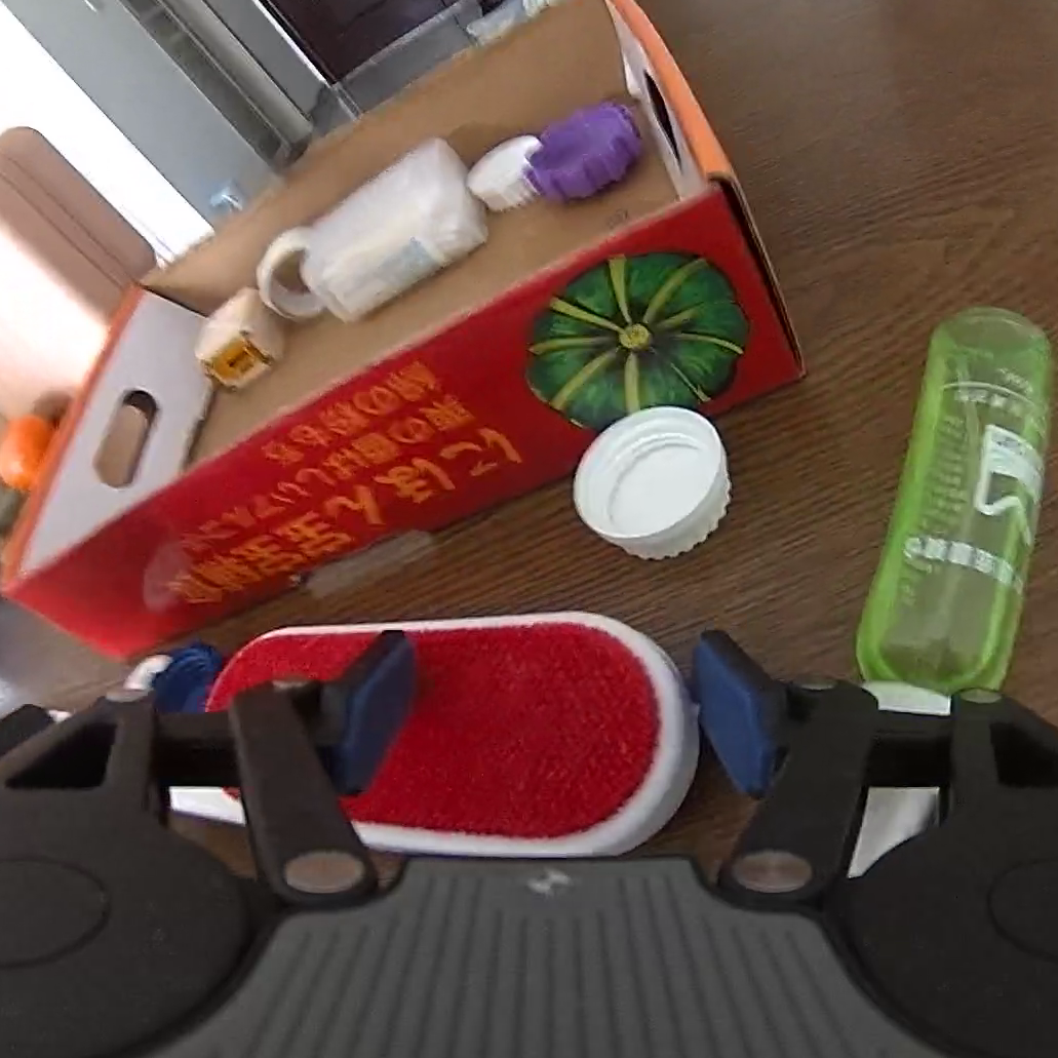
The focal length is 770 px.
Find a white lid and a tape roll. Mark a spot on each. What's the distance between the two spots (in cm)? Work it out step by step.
White lid: at (653, 481), depth ≈ 19.1 cm
Tape roll: at (288, 275), depth ≈ 37.5 cm
Difference across the image ≈ 19.4 cm
Depth difference = 37.5 - 19.1 = 18.4 cm
Total distance = sqrt(difference across the image^2 + depth difference^2) = sqrt(19.4^2 + 18.4^2) = 26.7 cm
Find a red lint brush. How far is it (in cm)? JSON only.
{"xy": [508, 729], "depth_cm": 13.3}
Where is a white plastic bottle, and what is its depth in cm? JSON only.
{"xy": [391, 231], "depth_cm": 32.7}
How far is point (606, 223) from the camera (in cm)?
29.9
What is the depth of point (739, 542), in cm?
18.8
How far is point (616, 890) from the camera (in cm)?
5.4
